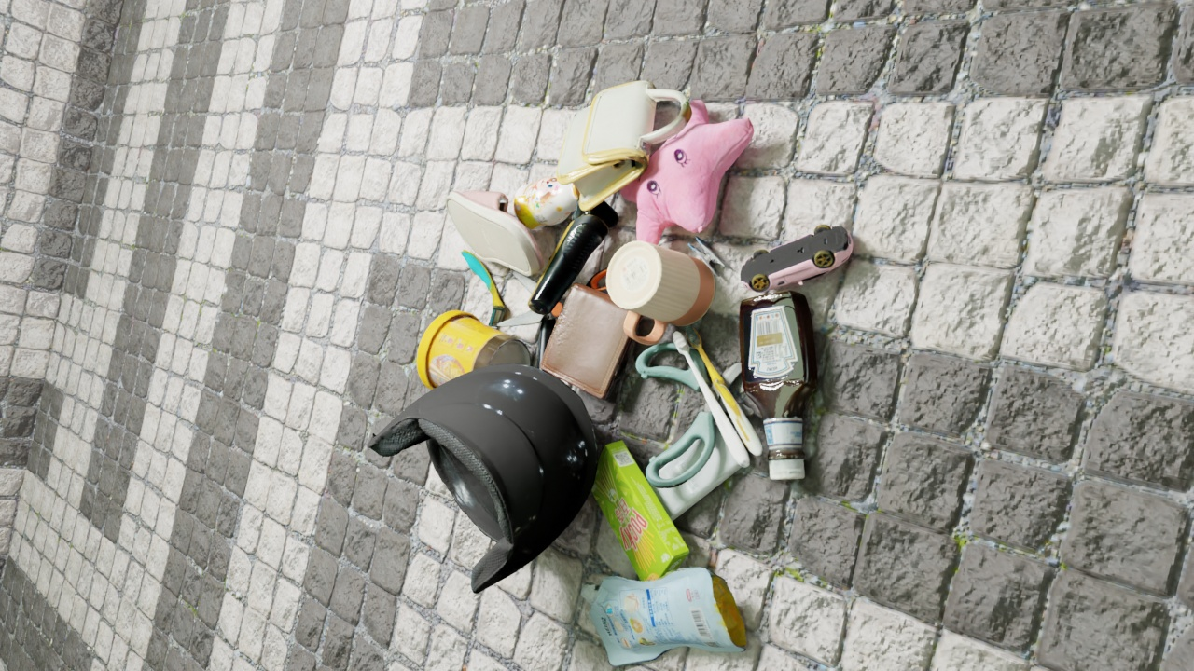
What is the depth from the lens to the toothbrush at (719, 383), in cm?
93.6
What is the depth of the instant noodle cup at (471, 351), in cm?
116.1
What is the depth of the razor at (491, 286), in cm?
123.4
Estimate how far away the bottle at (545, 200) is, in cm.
114.1
